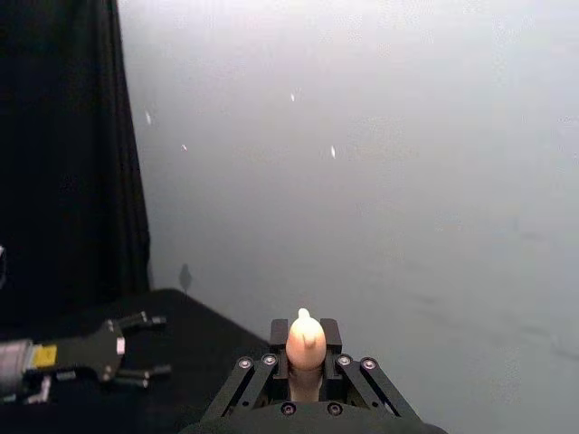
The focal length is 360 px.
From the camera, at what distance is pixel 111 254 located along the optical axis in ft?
3.337

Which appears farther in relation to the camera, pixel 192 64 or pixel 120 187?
pixel 120 187

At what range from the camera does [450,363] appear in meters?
0.425

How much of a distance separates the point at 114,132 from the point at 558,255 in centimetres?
99.2

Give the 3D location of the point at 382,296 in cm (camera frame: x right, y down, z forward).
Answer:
(12.9, 10.7, 48.2)

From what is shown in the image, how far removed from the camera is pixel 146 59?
2.881 feet

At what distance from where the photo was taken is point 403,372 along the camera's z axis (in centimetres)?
47.6

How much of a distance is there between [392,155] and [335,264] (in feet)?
0.607

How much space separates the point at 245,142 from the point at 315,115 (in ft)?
0.564

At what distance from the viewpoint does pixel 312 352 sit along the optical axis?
0.134m

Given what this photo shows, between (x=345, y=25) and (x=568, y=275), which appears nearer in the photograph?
(x=568, y=275)

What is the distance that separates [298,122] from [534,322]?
390 millimetres

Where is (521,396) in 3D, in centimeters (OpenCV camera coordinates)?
(24.8, 19.0, 37.4)

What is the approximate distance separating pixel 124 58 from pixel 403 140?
2.839 ft

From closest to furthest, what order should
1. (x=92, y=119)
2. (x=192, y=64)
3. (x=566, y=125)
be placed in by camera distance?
(x=566, y=125) → (x=192, y=64) → (x=92, y=119)

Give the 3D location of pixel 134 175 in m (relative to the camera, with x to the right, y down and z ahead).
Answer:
(-0.430, -0.116, 0.998)

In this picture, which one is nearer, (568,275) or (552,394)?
(568,275)

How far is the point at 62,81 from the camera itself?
88.4 cm

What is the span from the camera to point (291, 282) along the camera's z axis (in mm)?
611

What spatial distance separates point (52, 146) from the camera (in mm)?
888

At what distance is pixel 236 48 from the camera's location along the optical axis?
62.5 cm

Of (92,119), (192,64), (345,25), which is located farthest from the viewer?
(92,119)

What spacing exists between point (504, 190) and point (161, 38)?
0.778 m
